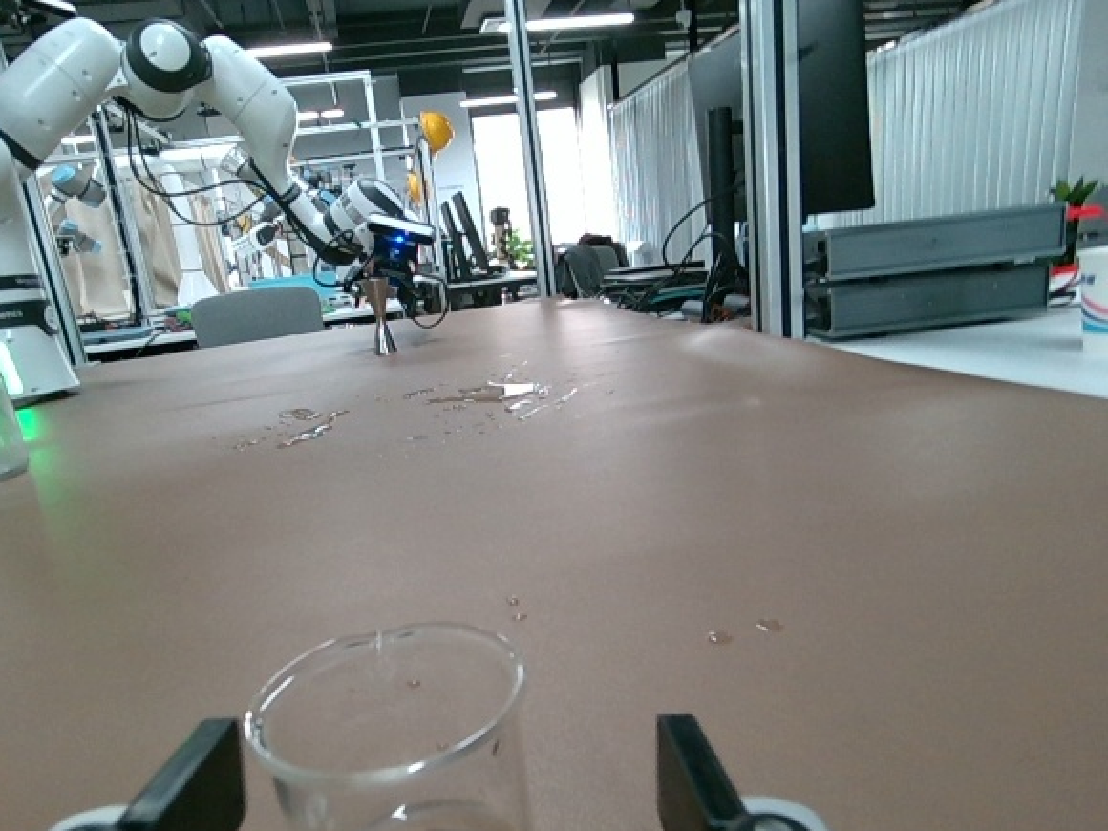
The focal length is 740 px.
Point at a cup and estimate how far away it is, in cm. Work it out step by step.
Position in the image: (388, 740)
Endpoints: (275, 780), (523, 765)
Apparent size = √((523 − 275)² + (780 − 765)²) = 248 px
Real size ≈ 6.2 cm
Distance = focal length × real size ÷ apparent size = 740 × 6.2 ÷ 248 = 18.5 cm
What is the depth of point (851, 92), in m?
1.02
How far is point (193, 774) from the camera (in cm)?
12.6
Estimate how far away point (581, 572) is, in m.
0.31
